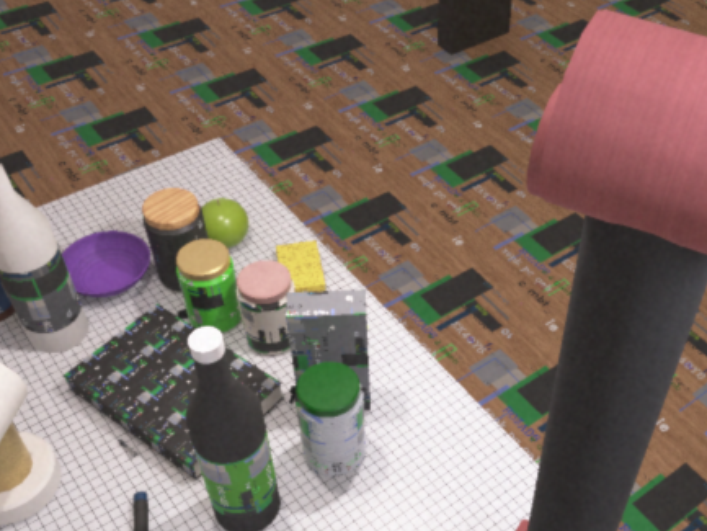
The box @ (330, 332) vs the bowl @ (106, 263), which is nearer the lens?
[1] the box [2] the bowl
[1]
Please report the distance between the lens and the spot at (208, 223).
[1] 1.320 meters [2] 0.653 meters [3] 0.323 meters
[1]
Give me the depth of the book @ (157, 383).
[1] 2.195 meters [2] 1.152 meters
[2]
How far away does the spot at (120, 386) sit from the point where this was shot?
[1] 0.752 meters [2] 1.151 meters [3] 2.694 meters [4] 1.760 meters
[2]
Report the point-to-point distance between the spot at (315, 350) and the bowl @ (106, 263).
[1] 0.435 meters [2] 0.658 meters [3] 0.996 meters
[1]
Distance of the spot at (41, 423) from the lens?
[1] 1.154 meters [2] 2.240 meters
[1]
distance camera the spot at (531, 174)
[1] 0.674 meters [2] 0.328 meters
[1]
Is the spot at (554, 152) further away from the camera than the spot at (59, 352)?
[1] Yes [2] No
[2]
